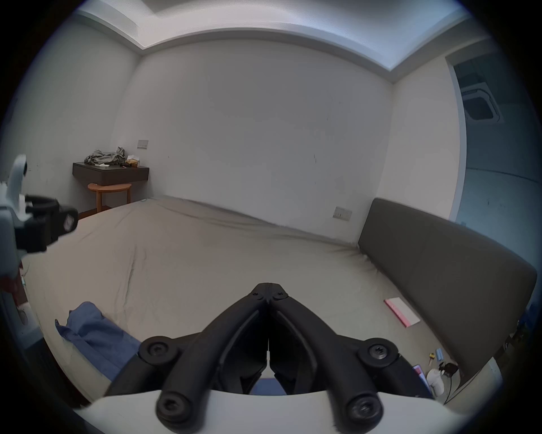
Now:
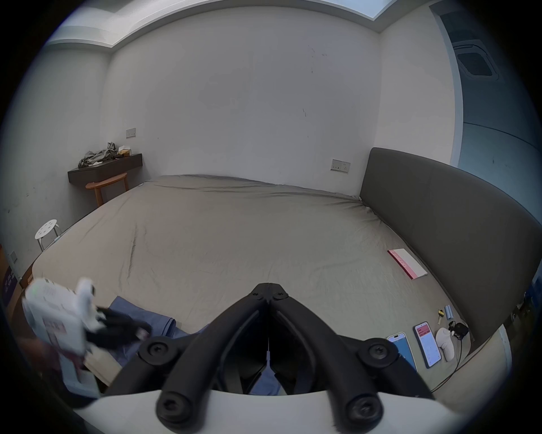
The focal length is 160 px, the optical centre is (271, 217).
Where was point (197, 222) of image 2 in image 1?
[200, 256]
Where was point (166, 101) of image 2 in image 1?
[183, 121]
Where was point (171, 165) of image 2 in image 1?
[177, 187]
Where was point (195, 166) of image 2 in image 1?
[200, 194]
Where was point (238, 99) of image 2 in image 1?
[253, 135]
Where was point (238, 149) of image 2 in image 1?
[246, 185]
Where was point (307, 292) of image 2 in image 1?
hidden
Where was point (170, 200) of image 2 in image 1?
[173, 225]
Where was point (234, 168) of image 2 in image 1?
[239, 203]
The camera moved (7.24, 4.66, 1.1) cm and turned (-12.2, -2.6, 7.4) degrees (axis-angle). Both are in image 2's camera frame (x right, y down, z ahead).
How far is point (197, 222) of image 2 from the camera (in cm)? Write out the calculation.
In image 1: (200, 256)
Lens distortion: too large to triangulate
Depth by eye ~ 70.4 cm
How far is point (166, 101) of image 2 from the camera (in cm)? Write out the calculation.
In image 1: (183, 121)
Lens distortion: too large to triangulate
Depth by eye ~ 103.5 cm
